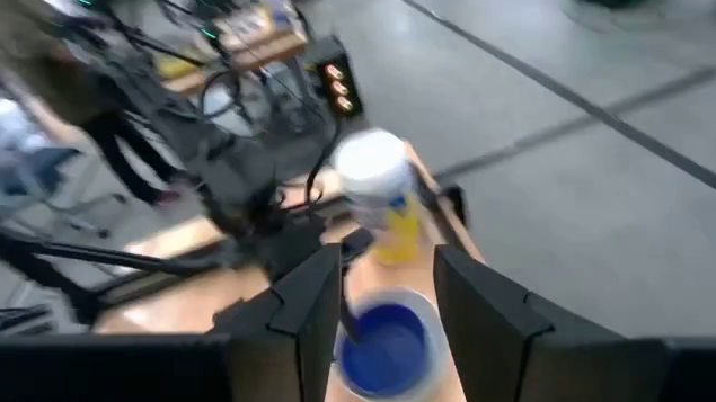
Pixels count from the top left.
the dark blue bowl located at [385, 342] z-depth (centimetres): 51
more distant of the surface at [413, 105] / the surface at [476, 43]: surface at [476, 43]
the surface at [284, 97] or the surface at [612, 158] in front: surface at [612, 158]
camera-to-surface at [467, 44] distance (centimetres): 301
the surface at [407, 36]/the surface at [520, 137] closer to camera: surface at [520, 137]
